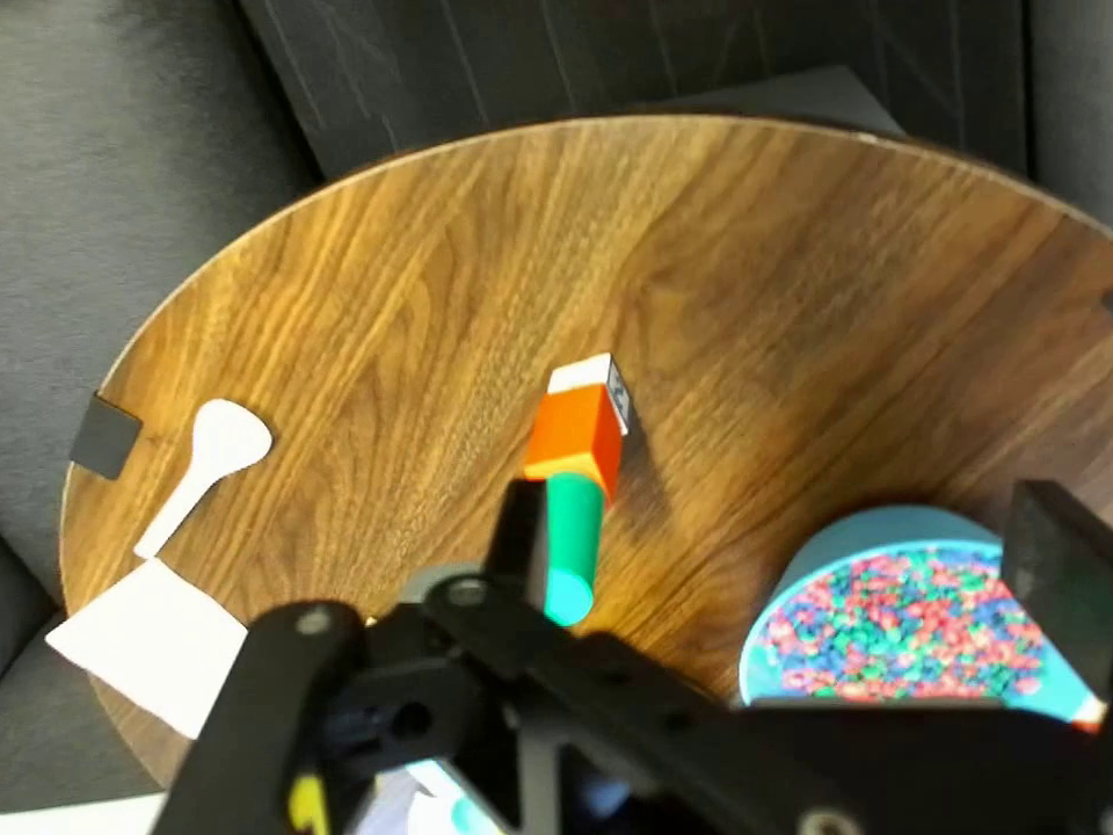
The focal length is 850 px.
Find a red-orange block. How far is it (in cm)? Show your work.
Pixel: (575, 444)
Opposite edges: (535, 424), (620, 448)
Apparent span = √((620 − 535)² + (448 − 424)²) = 88 px
Real span ≈ 3.9 cm
Depth = focal length × real span ÷ apparent span = 850 × 3.9 ÷ 88 = 37.7 cm
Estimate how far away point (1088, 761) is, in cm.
7.8
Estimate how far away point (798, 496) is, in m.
0.450
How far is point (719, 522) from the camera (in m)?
0.463
